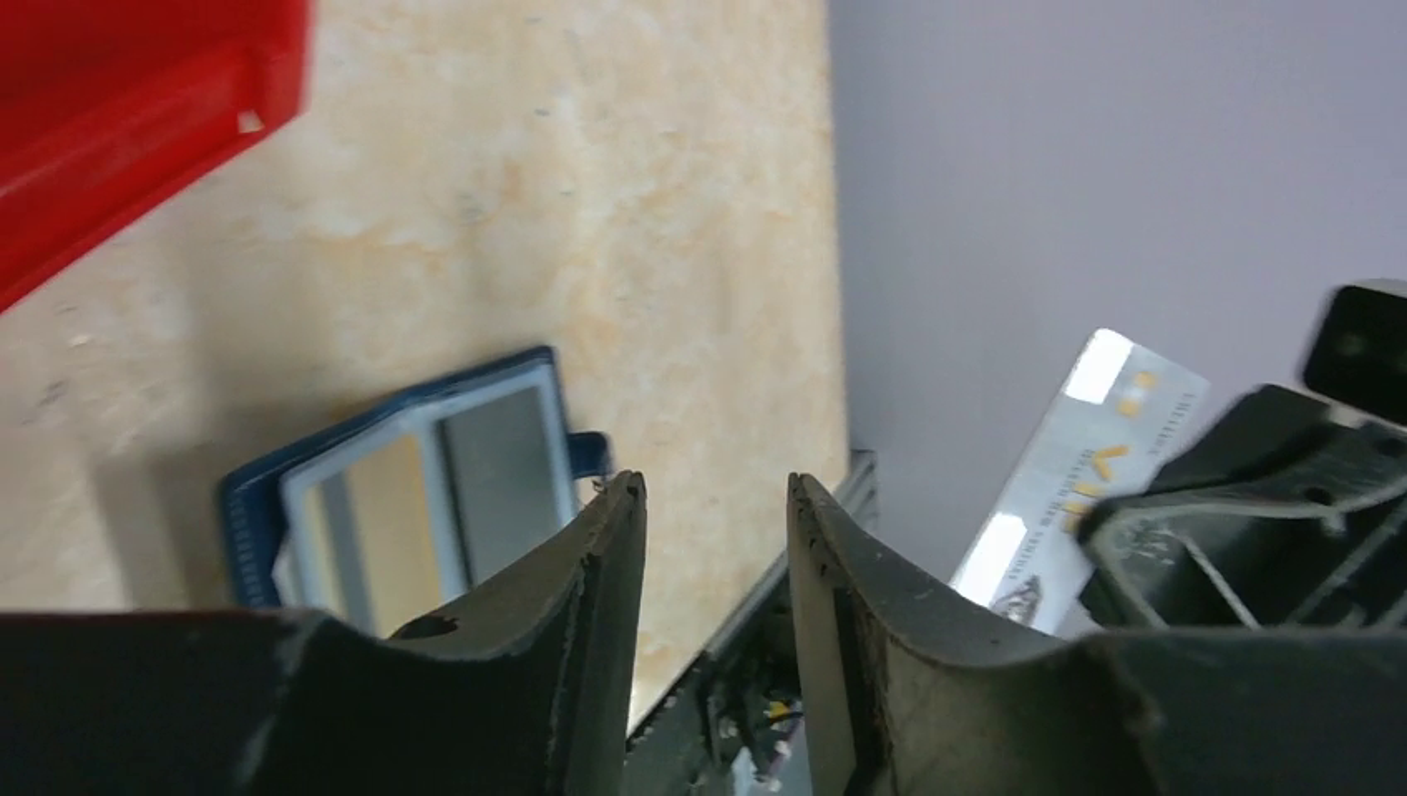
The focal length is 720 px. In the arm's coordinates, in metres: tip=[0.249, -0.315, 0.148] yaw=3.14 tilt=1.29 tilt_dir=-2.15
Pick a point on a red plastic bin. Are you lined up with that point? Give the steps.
Red plastic bin: at (148, 83)
Where the gripper would land if lowered vertically: (365, 477)
Offset right in the image ~ -0.068 m
Offset up in the image ~ 0.077 m
Image right, in the arm's axes = (cos(yaw), sin(yaw)) = (cos(3.14), sin(3.14)) = (-1.000, 0.002)
Image up, in the arm's axes = (-sin(yaw), cos(yaw)) = (-0.002, -1.000)
Move = offset right * image right + offset up * image up = -0.068 * (-1.000, 0.002) + 0.077 * (-0.002, -1.000) = (0.068, -0.077) m
New position = tip + move = (0.249, -0.315) + (0.068, -0.077) = (0.317, -0.392) m
Distance to move = sqrt(0.068**2 + (-0.077)**2) = 0.103 m
Lined up (within 0.02 m)? 0.103 >= 0.02, so no
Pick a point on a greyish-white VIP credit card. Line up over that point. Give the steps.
Greyish-white VIP credit card: at (1100, 446)
Where the gripper would land if lowered vertically: (365, 477)
Offset right in the image ~ 0.068 m
Offset up in the image ~ 0.009 m
Image right, in the arm's axes = (cos(yaw), sin(yaw)) = (cos(3.14), sin(3.14)) = (-1.000, 0.002)
Image up, in the arm's axes = (-sin(yaw), cos(yaw)) = (-0.002, -1.000)
Move = offset right * image right + offset up * image up = 0.068 * (-1.000, 0.002) + 0.009 * (-0.002, -1.000) = (-0.068, -0.009) m
New position = tip + move = (0.249, -0.315) + (-0.068, -0.009) = (0.181, -0.324) m
Distance to move = sqrt((-0.068)**2 + (-0.009)**2) = 0.069 m
Lined up to begin with (within 0.02 m)? 0.069 >= 0.02, so no
